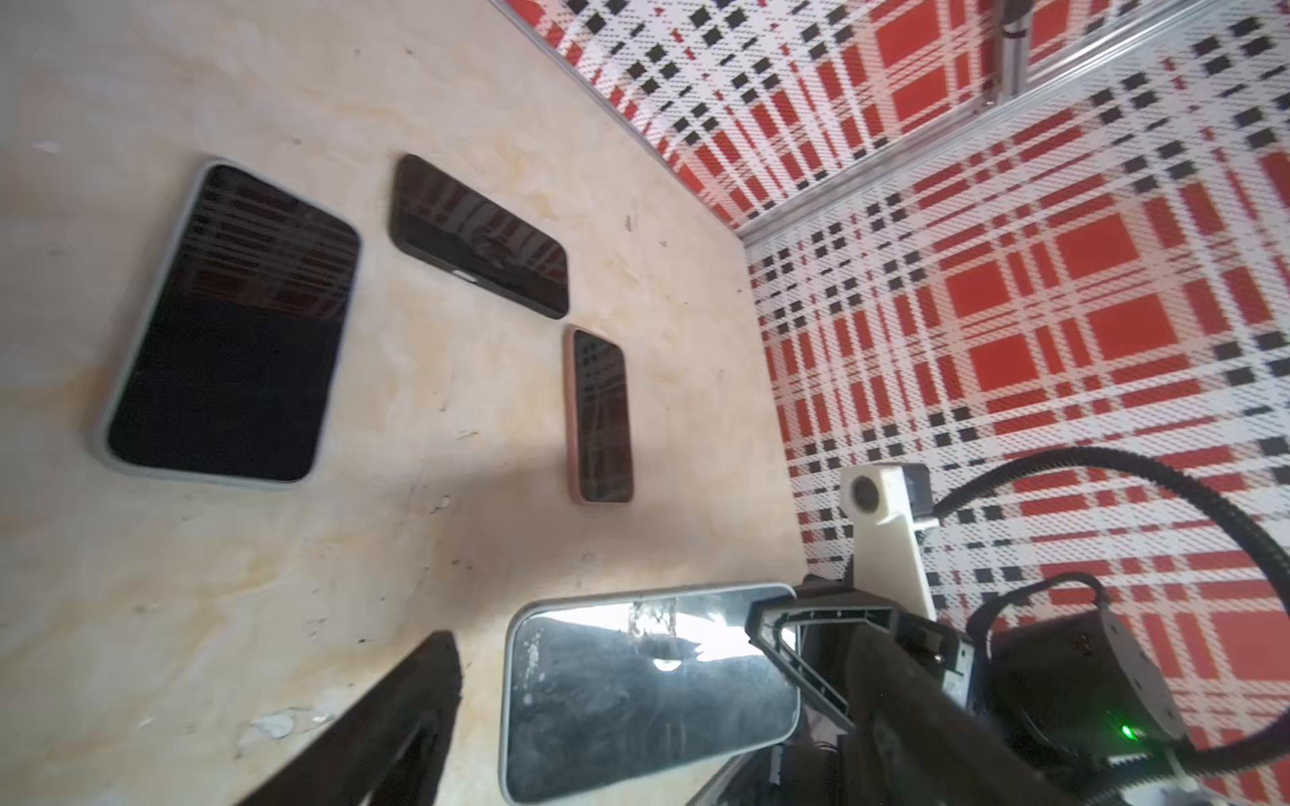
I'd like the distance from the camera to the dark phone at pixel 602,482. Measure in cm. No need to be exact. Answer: 39 centimeters
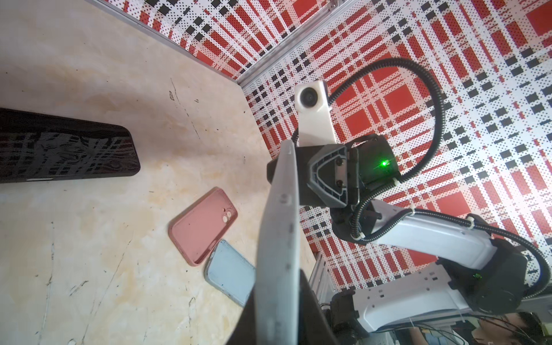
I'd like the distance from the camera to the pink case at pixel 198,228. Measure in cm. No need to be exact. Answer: 34 centimeters
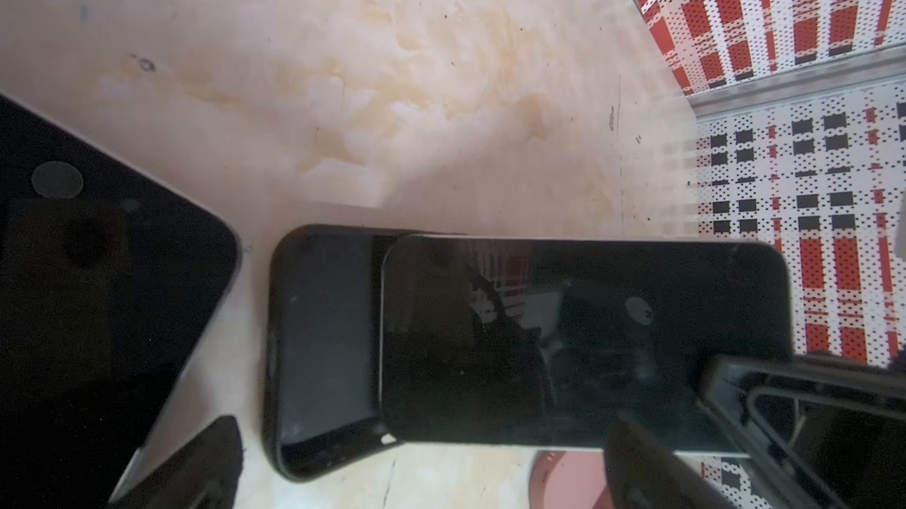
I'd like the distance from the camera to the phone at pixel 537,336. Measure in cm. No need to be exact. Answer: 13 centimeters
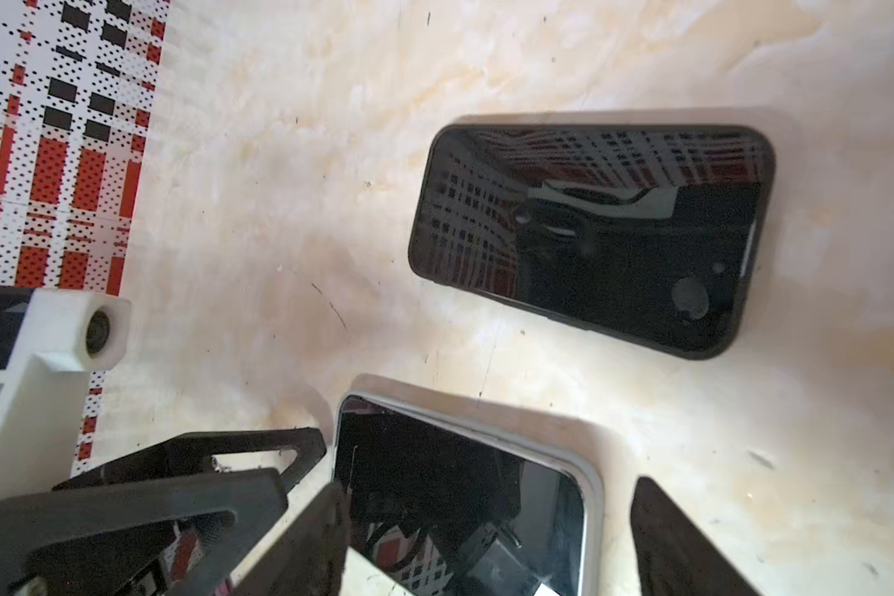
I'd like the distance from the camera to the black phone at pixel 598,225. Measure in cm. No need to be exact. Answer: 16 centimeters
